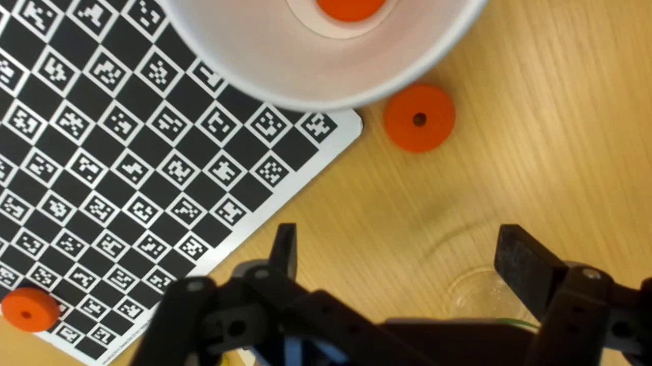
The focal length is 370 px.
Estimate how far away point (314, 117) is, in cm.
20.5
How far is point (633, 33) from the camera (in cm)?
17.9
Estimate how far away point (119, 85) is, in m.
0.202
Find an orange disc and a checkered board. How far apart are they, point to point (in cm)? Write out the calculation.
Orange disc: at (407, 122), depth: about 19.8 cm
Checkered board: at (153, 168), depth: about 22.3 cm
Offset across the image: about 14.8 cm
Depth offset = 22.3 - 19.8 = 2.5 cm
Total distance = sqrt(offset across the image^2 + depth offset^2) = sqrt(14.8^2 + 2.5^2) = 15.0 cm
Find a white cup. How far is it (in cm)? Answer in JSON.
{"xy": [326, 76], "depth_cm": 11.8}
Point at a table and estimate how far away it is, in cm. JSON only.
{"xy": [575, 132], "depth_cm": 20.0}
